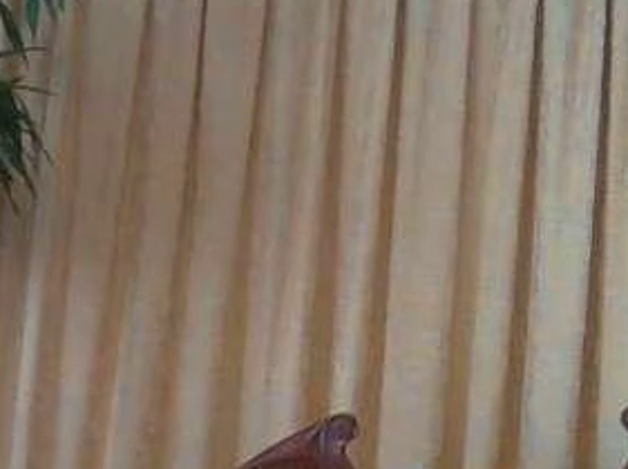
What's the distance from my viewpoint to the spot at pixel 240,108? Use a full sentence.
The z-distance from the camera to the spot at pixel 240,108 is 238cm.
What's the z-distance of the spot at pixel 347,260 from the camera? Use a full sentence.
The spot at pixel 347,260 is at a depth of 232cm.
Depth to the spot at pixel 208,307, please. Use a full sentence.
The camera is separated from the spot at pixel 208,307 by 232cm.
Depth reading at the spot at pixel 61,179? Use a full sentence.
Judging by eye, the spot at pixel 61,179 is 236cm from the camera.
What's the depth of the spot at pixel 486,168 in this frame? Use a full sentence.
The depth of the spot at pixel 486,168 is 234cm.
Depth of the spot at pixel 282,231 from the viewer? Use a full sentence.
Along the camera's viewing axis, the spot at pixel 282,231 is 233cm out.
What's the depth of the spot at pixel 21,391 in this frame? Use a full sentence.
The distance from the camera to the spot at pixel 21,391 is 227cm.
